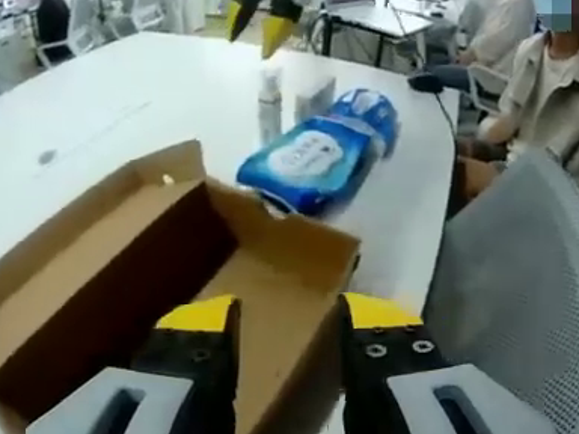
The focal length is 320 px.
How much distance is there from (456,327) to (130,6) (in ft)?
10.97

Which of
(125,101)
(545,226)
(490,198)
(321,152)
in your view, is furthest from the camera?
(125,101)

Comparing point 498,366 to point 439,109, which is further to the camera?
point 439,109

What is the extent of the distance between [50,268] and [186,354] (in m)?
0.31

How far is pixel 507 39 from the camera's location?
3.923 feet

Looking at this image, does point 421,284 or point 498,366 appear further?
point 421,284

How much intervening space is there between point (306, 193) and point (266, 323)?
0.15 metres

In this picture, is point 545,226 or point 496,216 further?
point 496,216

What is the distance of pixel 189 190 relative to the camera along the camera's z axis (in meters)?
0.28

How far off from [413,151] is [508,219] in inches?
9.66

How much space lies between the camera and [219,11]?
156.98 inches

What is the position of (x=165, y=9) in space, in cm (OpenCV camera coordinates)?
(-140.0, -220.8, 275.2)

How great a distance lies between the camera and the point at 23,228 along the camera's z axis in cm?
33.4

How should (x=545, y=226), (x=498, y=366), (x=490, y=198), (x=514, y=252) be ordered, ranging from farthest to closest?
(x=490, y=198) > (x=514, y=252) > (x=545, y=226) > (x=498, y=366)

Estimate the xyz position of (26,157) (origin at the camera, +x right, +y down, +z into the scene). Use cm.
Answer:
(-49.4, -8.3, 43.9)

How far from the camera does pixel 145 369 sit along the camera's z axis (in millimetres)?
71

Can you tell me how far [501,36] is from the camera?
1.20 m

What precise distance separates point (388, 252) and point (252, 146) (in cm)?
26.2

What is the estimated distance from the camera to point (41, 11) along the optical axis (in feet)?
4.88

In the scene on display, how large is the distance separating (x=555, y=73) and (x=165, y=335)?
1018 mm

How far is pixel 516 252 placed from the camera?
24.2 cm

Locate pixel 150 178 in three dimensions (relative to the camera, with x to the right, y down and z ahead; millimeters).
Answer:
(-171, -42, 363)

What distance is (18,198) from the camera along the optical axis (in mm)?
370
